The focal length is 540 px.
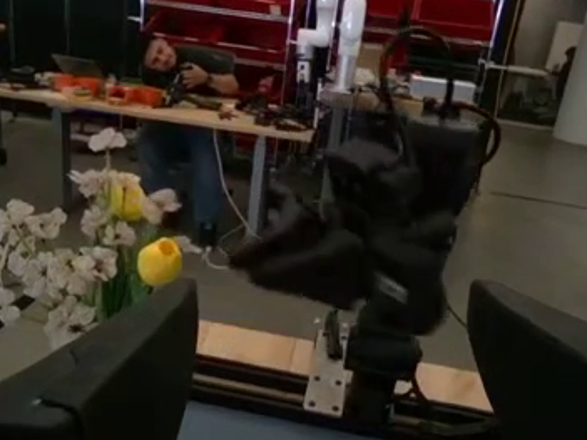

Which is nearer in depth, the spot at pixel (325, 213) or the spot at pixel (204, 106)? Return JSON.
{"answer": "spot at pixel (325, 213)"}
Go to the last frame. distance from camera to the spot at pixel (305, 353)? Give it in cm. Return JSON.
{"answer_cm": 82}
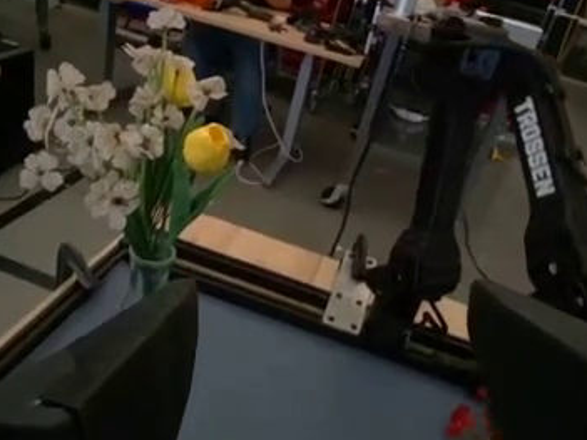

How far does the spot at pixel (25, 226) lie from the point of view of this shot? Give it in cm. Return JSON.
{"answer_cm": 221}
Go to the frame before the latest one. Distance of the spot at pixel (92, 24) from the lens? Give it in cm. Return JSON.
{"answer_cm": 412}
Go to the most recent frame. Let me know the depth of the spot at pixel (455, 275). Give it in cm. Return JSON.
{"answer_cm": 64}
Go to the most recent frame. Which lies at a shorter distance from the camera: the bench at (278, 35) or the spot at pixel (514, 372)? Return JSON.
{"answer": "spot at pixel (514, 372)"}
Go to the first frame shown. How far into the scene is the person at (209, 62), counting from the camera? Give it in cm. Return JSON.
{"answer_cm": 309}
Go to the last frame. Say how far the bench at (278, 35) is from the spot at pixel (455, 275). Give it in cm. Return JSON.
{"answer_cm": 224}
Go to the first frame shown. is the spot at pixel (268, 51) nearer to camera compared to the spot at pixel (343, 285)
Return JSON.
{"answer": false}
